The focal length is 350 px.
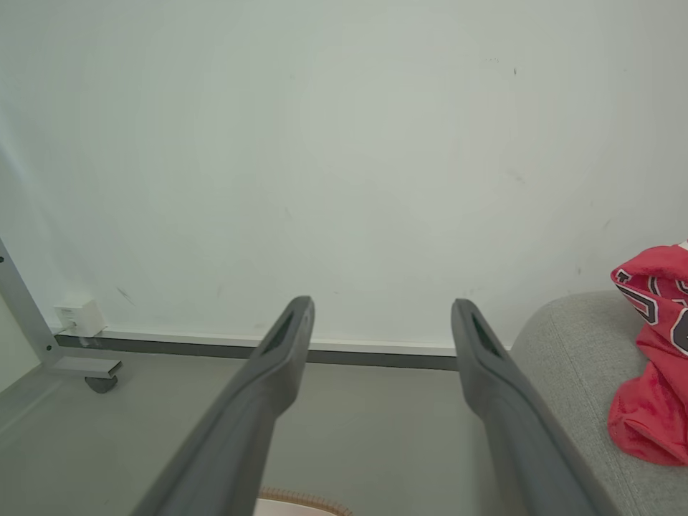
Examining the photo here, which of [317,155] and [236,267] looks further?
[236,267]

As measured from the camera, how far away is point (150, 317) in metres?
0.916

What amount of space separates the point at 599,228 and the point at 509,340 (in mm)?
280

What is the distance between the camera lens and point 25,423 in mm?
779

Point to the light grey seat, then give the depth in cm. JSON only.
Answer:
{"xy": [573, 344], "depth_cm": 32.9}

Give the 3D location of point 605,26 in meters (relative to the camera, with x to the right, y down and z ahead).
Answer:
(0.366, -0.329, 0.459)

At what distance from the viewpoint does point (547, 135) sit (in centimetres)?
53.3

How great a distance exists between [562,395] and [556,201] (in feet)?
1.260

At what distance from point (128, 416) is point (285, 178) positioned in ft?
1.997

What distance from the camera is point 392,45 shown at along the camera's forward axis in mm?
550

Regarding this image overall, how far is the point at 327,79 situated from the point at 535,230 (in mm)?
439

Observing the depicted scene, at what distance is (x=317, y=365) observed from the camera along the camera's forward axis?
84.2 centimetres

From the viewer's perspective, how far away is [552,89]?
50.7cm

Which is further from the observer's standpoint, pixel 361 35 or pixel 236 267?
pixel 236 267

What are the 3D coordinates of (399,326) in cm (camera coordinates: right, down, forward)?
(12.0, 15.0, 74.7)

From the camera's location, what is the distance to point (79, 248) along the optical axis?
88.1 cm

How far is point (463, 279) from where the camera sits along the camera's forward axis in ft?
2.182
